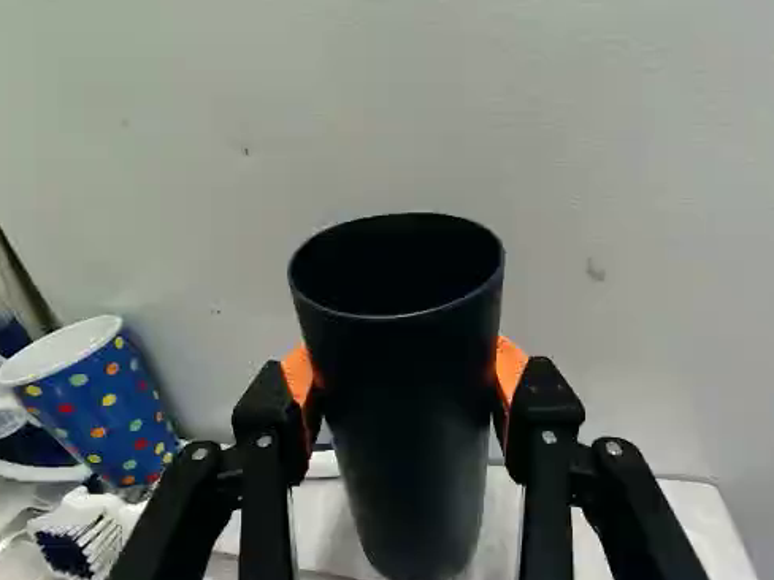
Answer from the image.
Q: I need the blue dotted cup near (80, 379) at the black cup near (397, 292). Do I move it left or right in the picture?
Options: right | left
A: right
Q: does moving the black cup near (397, 292) to the blue dotted cup near (80, 379) mean bringing it closer to the camera or farther from the camera?
Options: closer | farther
A: farther
